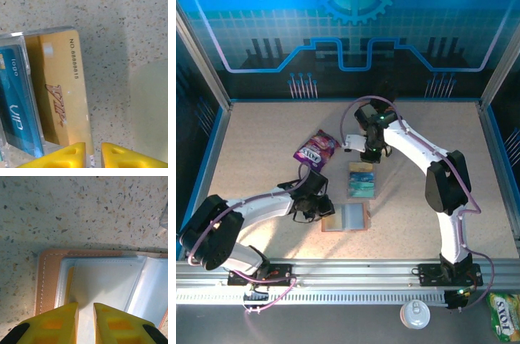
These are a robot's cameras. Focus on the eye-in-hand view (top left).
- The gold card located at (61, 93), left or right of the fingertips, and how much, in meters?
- 0.022 m left.
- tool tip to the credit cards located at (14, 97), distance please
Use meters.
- Around 0.073 m.
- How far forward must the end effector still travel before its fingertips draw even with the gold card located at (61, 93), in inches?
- Around 1.6 in.
